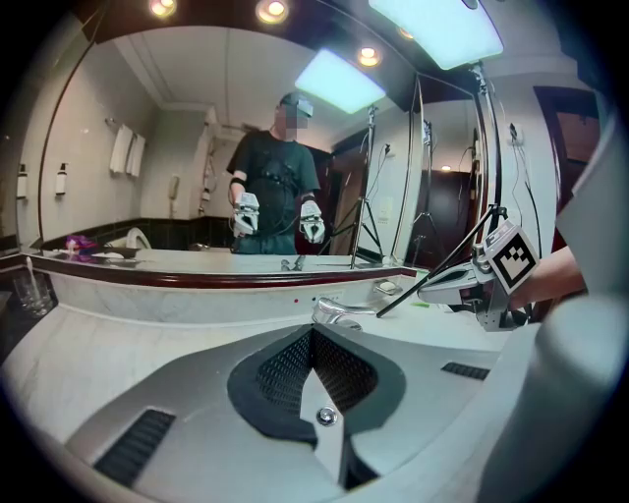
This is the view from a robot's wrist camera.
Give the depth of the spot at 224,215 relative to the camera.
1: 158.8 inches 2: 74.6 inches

2

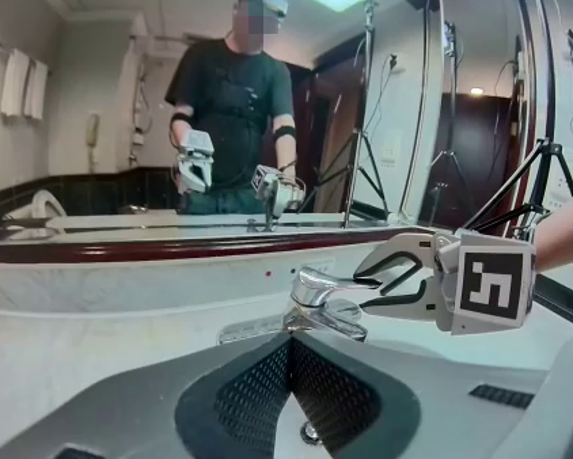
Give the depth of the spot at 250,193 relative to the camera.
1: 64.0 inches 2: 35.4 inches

2

